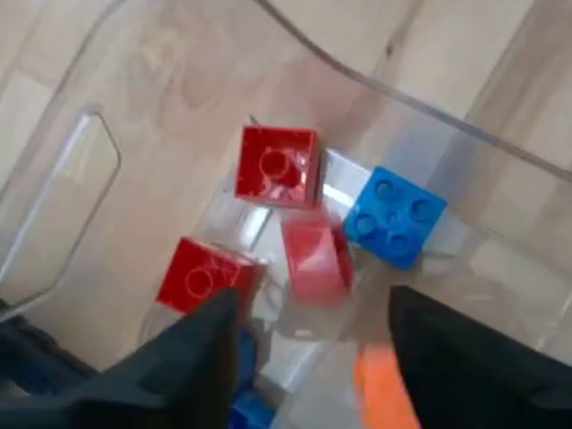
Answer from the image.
Input: Looking from the camera, on which side of the cube at pixel x=393, y=215 would you find the small red block at pixel x=279, y=157, left or right?
Output: left
Input: A vertical line starts at the photo's centre and slides sideways. To cross the cube at pixel x=393, y=215 before reaching a side edge, which way should it slide, right or left?
Output: right
